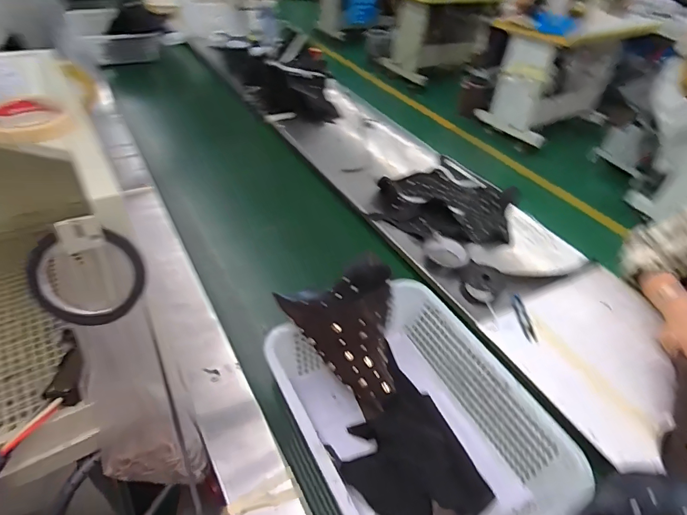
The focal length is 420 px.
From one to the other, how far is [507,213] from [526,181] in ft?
4.988

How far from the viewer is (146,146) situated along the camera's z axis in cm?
153.6

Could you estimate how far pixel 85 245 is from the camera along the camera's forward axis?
41.0cm

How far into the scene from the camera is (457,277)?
85.6 cm

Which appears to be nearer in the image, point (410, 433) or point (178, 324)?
point (410, 433)

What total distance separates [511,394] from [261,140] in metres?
1.177

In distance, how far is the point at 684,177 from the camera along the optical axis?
2.187 metres

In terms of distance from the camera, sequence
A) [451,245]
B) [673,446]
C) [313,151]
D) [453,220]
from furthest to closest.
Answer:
[313,151] → [453,220] → [451,245] → [673,446]

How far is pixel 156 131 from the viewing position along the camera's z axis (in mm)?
1532

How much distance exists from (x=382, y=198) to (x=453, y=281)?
1.045 ft

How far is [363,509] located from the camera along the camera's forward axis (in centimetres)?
54.2

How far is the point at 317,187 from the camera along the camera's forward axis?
4.459ft

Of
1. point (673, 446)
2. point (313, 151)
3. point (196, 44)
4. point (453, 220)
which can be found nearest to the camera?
point (673, 446)

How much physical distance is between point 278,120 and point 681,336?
3.850ft

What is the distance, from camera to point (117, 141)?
1087 millimetres

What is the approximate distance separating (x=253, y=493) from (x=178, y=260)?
477 mm

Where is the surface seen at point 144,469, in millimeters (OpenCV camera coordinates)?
(-260, 277, 542)

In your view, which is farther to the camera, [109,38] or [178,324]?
[109,38]

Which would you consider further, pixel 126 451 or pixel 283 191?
pixel 283 191

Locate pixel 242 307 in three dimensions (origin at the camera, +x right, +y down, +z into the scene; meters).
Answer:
(-0.283, 0.139, 1.157)

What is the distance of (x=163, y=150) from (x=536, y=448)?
151.9 cm

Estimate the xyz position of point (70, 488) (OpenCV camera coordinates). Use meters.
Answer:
(-0.374, 0.318, 0.570)

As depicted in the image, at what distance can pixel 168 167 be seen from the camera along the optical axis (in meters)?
1.618
